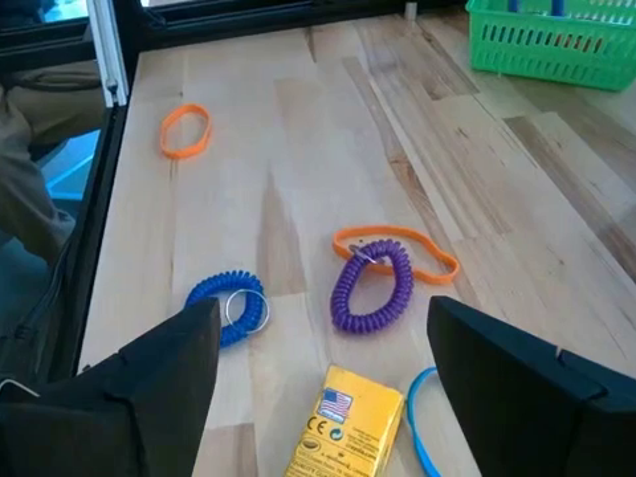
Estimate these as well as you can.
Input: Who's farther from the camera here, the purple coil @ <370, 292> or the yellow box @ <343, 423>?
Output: purple coil
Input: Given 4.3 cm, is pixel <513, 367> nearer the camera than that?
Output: No.
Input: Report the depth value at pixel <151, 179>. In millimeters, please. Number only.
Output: 327
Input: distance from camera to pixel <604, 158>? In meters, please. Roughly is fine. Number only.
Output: 0.32
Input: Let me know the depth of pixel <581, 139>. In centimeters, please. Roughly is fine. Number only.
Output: 33
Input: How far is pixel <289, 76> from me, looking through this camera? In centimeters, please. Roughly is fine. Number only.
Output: 42
